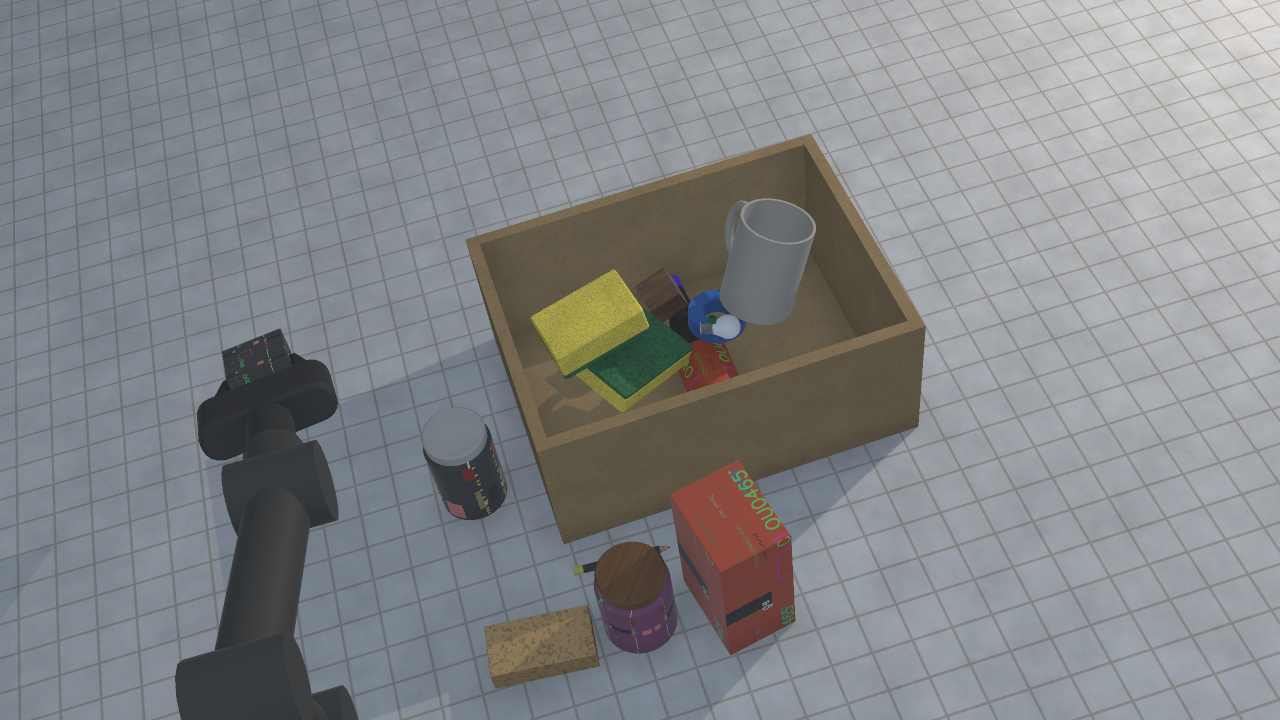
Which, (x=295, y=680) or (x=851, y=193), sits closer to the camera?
(x=295, y=680)

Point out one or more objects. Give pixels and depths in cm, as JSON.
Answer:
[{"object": "jar", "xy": [464, 463], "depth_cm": 145.2}]

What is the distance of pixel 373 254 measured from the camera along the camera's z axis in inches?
70.64

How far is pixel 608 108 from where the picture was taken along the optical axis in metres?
1.914

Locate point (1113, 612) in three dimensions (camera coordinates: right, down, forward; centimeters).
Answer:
(45.7, 24.4, 138.9)

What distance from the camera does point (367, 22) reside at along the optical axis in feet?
6.840

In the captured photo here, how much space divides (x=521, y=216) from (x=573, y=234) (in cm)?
24.1

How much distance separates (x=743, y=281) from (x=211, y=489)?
2.075 feet

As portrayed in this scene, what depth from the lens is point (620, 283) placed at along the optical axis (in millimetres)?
1494

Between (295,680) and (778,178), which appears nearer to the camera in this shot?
(295,680)

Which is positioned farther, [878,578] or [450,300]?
[450,300]

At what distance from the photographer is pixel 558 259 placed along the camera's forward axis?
1604mm

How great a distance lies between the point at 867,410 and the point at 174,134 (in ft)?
3.490

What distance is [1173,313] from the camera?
1603 millimetres

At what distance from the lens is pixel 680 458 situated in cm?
145.3

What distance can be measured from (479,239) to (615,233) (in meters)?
0.154

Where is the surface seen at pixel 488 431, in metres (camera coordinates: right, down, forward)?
(-0.156, 0.074, 1.481)

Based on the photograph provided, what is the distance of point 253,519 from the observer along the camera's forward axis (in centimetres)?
117.0
